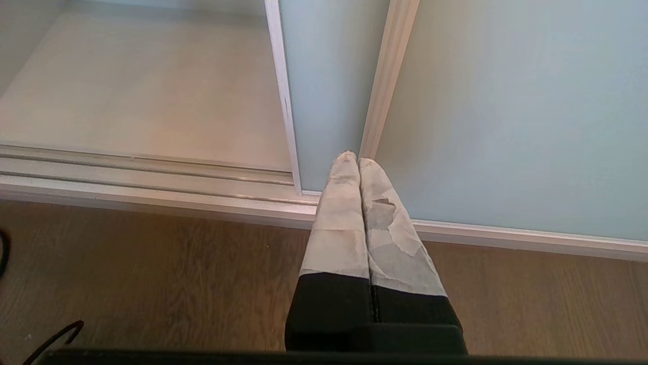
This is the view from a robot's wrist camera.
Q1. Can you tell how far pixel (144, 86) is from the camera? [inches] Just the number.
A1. 31.9

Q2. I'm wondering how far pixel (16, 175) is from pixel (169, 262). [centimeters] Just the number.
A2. 38.6

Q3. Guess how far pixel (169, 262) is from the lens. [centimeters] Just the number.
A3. 70.0

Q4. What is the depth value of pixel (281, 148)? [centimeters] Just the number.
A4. 74.6

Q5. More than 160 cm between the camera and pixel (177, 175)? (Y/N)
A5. N

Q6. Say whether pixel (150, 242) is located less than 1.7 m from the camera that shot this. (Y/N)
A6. Y

